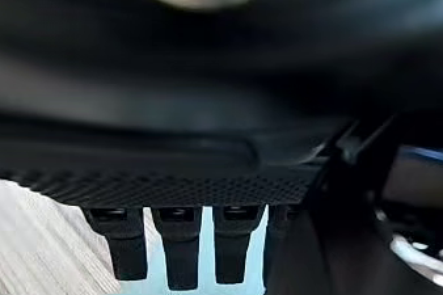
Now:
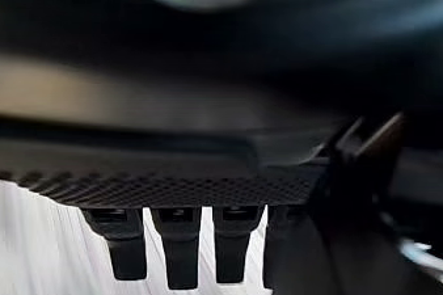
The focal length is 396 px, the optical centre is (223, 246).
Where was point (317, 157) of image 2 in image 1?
on the gripper
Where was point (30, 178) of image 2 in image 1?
on the gripper
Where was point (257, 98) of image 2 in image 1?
on the gripper
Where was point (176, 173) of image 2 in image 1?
on the gripper
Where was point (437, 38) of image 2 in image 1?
on the gripper
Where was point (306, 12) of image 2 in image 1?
on the gripper
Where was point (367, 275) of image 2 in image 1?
on the gripper
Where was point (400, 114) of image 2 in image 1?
on the gripper
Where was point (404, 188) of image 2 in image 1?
on the gripper
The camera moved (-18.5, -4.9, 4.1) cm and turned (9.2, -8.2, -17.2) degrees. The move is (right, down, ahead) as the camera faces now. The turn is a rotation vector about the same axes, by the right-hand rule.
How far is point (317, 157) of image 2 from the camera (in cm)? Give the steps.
Match in image 1: it moves with the camera, so can't triangulate
Depth ≈ 7.0 cm
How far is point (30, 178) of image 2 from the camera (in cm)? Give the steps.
Match in image 1: it moves with the camera, so can't triangulate
Depth ≈ 7.5 cm
